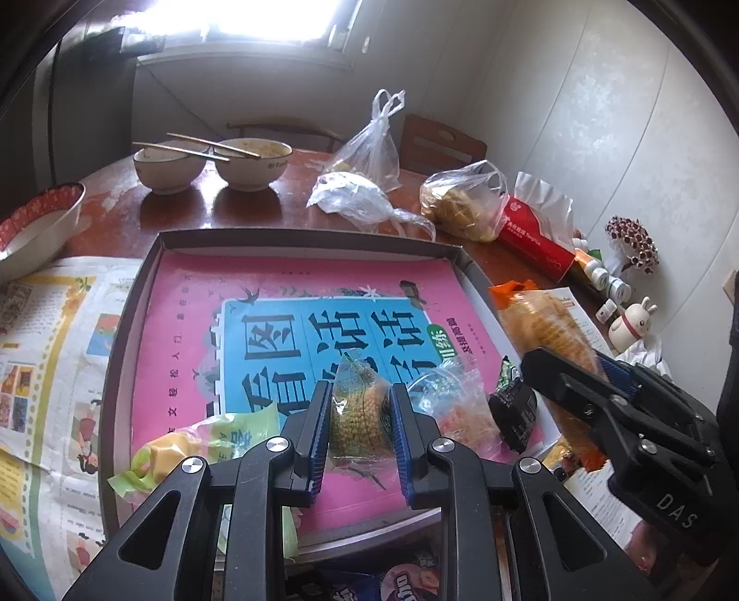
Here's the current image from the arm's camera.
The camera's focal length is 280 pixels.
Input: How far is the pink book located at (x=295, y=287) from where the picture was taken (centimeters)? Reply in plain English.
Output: 23 cm.
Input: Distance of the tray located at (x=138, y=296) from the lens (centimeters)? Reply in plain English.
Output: Roughly 15 cm.
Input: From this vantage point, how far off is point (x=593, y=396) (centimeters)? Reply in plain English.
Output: It's about 8 cm away.
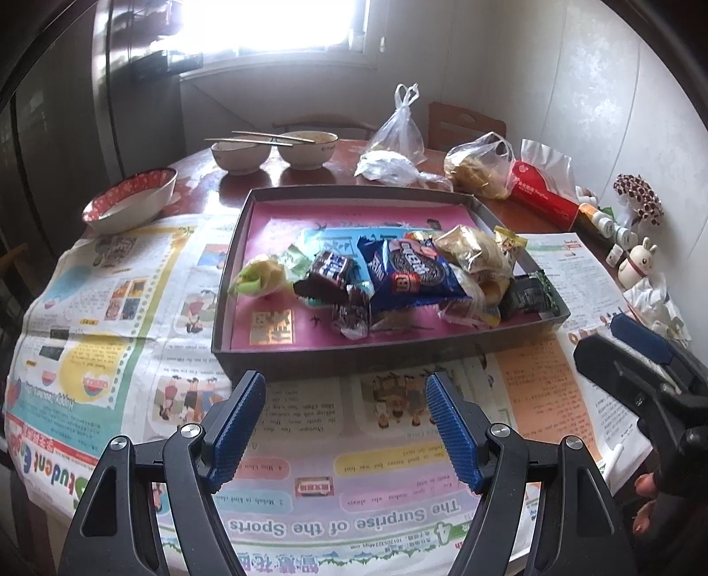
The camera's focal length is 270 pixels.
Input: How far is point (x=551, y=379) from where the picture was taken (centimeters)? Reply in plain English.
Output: 20 cm.
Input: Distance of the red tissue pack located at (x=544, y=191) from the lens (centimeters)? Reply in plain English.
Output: Roughly 42 cm.
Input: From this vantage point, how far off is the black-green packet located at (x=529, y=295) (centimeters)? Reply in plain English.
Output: It's about 21 cm away.
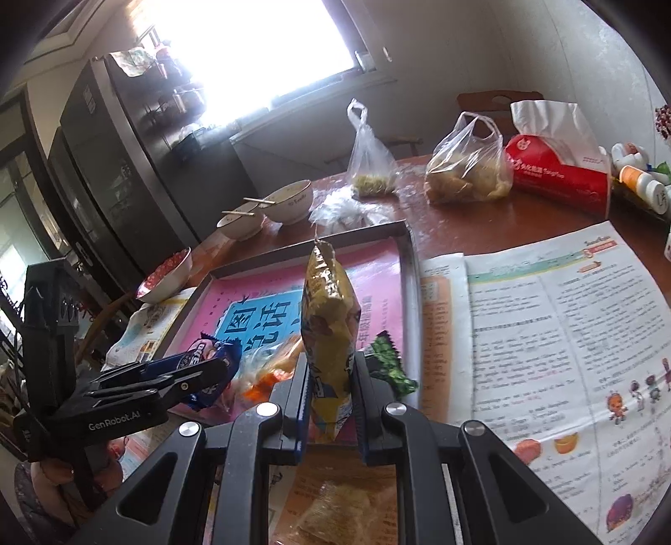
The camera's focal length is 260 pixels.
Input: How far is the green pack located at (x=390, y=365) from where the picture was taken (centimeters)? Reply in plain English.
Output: 16 cm.
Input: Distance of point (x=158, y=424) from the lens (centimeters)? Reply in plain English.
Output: Roughly 11 cm.
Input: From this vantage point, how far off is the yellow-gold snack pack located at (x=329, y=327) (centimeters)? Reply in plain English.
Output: It's about 9 cm away.
